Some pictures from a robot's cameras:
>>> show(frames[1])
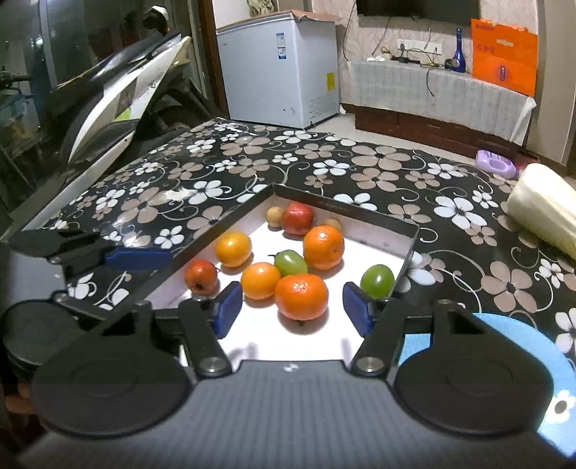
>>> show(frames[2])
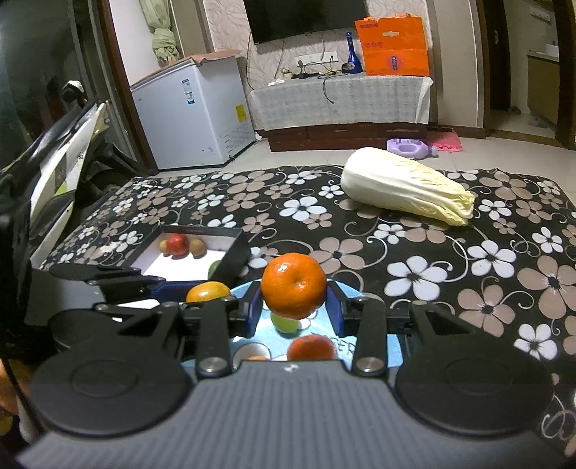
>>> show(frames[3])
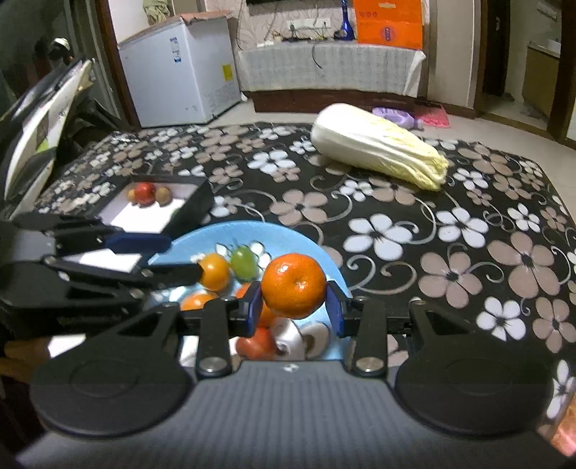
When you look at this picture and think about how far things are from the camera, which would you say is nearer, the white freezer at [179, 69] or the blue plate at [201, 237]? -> blue plate
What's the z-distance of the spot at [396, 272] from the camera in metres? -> 0.244
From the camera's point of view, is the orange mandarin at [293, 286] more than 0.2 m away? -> no
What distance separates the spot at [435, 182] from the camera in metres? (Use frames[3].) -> 0.311
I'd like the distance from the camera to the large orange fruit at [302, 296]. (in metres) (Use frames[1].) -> 0.186
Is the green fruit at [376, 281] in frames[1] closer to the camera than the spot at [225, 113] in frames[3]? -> yes
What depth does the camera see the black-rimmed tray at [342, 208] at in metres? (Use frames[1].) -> 0.264
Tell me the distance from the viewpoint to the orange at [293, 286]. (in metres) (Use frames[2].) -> 0.128
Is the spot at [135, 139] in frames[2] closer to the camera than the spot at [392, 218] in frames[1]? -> no
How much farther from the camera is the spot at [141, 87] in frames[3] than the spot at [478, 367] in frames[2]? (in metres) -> 1.704
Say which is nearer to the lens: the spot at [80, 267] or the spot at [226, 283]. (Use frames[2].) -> spot at [80, 267]
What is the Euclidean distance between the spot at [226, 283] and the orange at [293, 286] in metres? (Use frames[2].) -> 0.200
